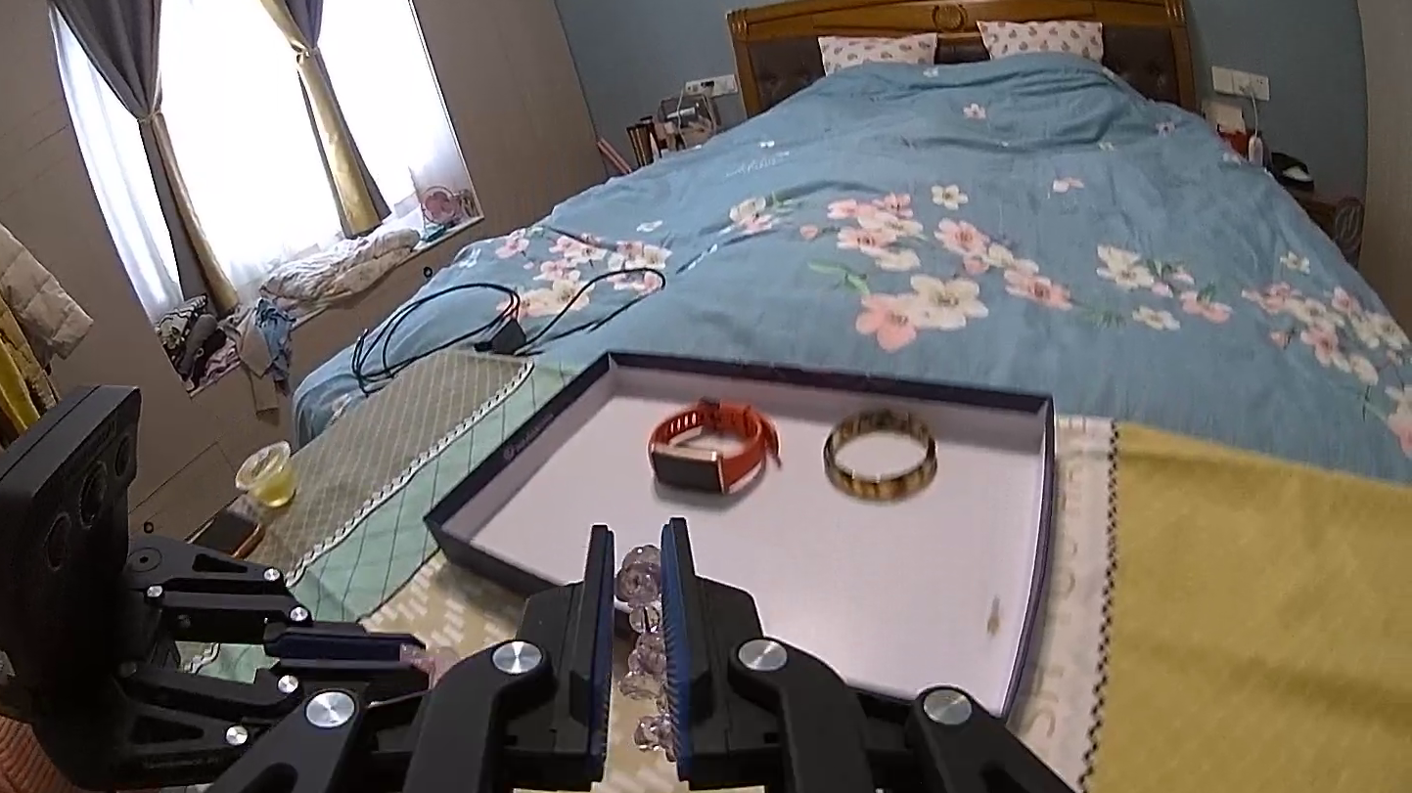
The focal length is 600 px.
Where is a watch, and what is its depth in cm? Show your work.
Location: (707, 470)
Edge pixels: (656, 476), (767, 419)
Size in the image = √((767 − 656)² + (476 − 419)²) = 125 px
Physical size ≈ 7.1 cm
Distance from the camera = focal length × physical size ÷ size in the image = 600 × 7.1 ÷ 125 = 34.1 cm
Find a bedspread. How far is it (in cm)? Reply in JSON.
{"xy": [1018, 223], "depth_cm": 72.1}
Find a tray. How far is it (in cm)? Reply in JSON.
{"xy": [914, 594], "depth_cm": 23.3}
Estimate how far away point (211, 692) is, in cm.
14.0
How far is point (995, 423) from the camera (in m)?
0.287
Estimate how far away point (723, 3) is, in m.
2.155
